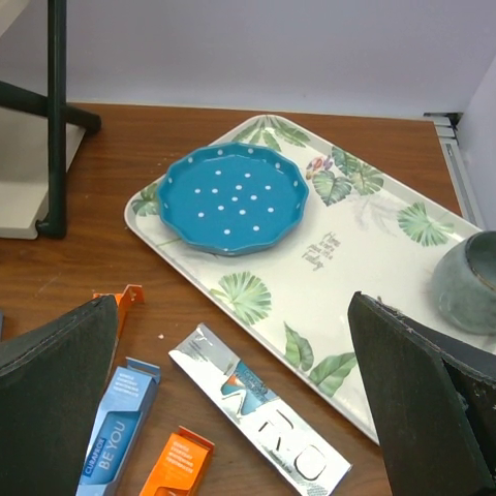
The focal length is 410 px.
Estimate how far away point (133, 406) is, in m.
0.37
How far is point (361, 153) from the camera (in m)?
0.62
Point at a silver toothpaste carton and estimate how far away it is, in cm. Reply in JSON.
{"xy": [300, 454], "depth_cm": 34.0}
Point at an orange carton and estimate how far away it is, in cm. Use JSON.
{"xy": [178, 472], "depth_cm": 33.9}
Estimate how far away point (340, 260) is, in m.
0.49
